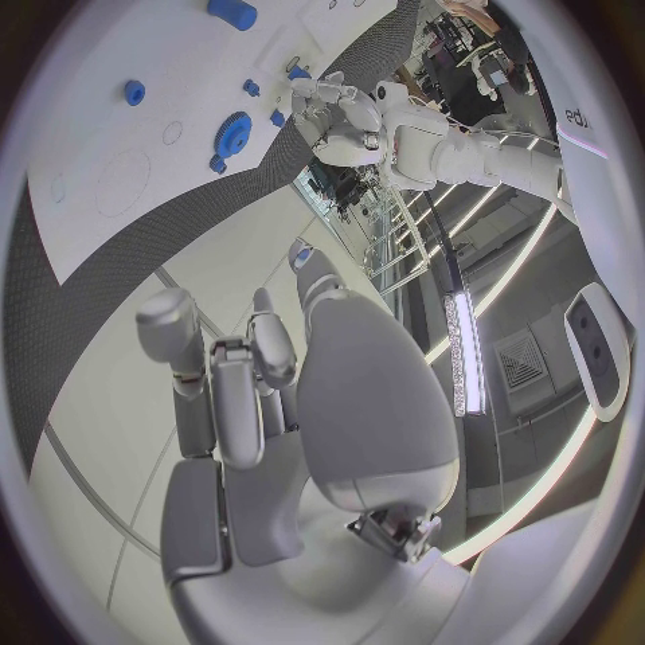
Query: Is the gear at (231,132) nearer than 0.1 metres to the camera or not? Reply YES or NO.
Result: NO
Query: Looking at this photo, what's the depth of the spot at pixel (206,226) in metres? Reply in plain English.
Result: In this image, the depth of the spot at pixel (206,226) is roughly 0.368 metres.
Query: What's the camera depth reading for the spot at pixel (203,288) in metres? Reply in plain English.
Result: The camera sees the spot at pixel (203,288) at a depth of 0.983 metres.
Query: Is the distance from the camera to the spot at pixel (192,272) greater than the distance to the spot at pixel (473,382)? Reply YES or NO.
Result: YES
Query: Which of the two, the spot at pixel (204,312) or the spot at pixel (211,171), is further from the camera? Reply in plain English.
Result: Between the spot at pixel (204,312) and the spot at pixel (211,171), the greater distance from the camera belongs to the spot at pixel (204,312).
